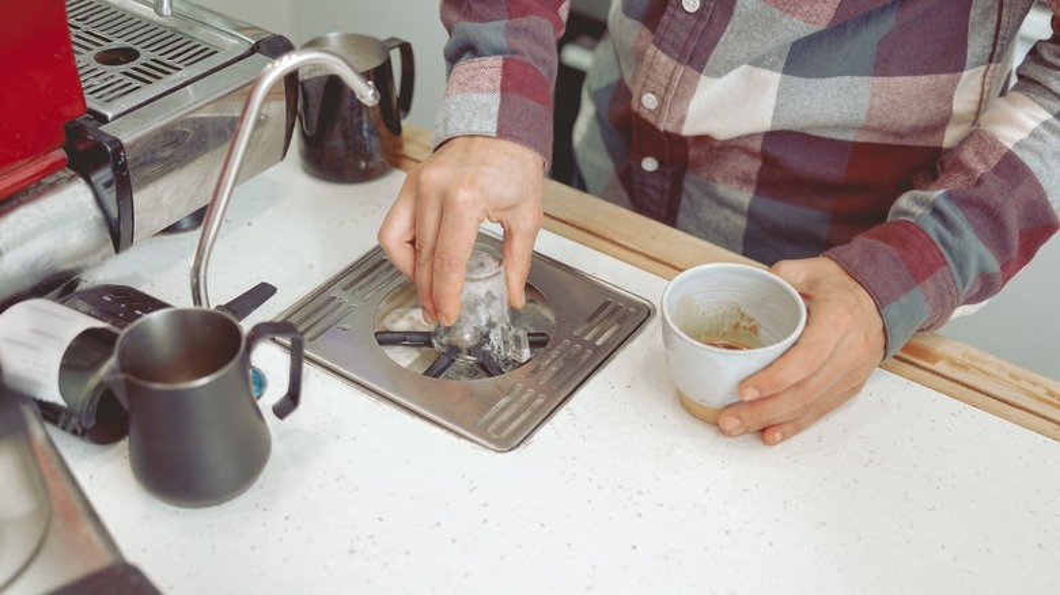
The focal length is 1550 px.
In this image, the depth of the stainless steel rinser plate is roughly 102.4 centimeters.
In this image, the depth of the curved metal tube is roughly 91.4 centimeters.
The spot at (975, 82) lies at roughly 112.4 centimeters from the camera.
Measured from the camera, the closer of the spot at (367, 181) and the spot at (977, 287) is the spot at (977, 287).
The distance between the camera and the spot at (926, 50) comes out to 111.6 centimeters.
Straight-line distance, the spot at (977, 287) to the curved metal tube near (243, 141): 49.7 centimeters.
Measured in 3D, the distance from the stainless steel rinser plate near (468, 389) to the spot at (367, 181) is 26.5 centimeters.
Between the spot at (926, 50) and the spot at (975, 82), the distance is 4.4 centimeters.
